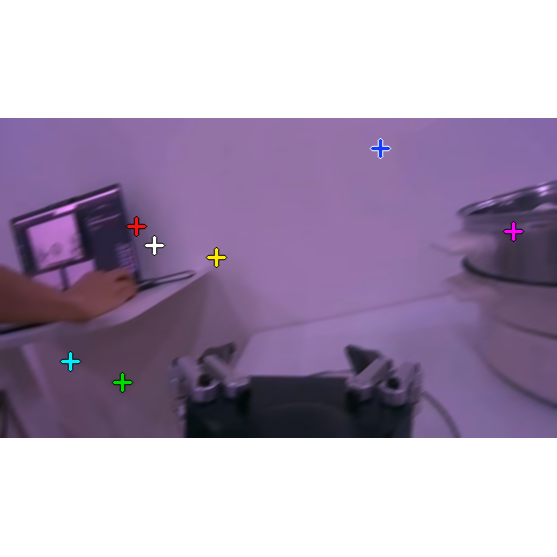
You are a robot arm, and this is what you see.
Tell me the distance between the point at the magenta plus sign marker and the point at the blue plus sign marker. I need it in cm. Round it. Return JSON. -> {"result_cm": 40}
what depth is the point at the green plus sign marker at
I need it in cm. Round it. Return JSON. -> {"result_cm": 88}
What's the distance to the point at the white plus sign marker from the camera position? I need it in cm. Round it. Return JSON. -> {"result_cm": 76}
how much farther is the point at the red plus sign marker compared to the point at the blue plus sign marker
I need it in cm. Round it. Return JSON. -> {"result_cm": 13}
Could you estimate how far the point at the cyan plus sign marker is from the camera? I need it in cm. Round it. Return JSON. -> {"result_cm": 90}
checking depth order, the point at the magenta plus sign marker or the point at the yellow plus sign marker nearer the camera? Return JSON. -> {"result": "point at the magenta plus sign marker"}
